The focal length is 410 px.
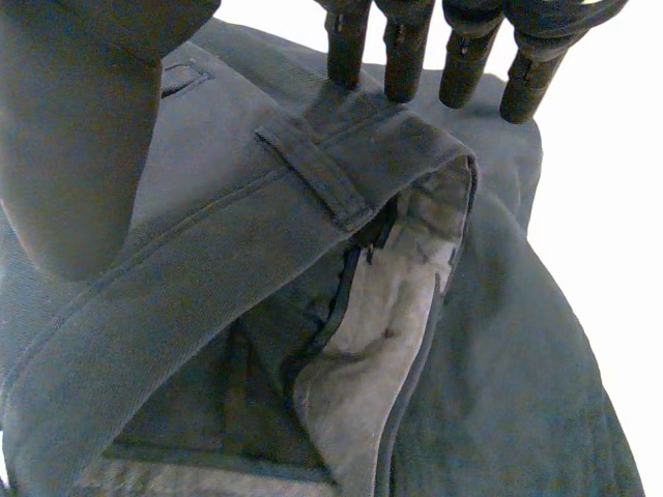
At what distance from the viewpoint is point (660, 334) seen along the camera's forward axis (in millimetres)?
361

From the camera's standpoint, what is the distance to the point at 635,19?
1.703 ft

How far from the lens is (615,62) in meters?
0.548

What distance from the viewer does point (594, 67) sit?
56.5 cm

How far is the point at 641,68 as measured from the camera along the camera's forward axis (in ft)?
1.752

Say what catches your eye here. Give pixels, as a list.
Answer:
- open waistband (310,175)

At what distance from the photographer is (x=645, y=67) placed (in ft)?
1.743

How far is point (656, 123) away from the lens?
1.806ft

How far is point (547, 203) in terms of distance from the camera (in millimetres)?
418
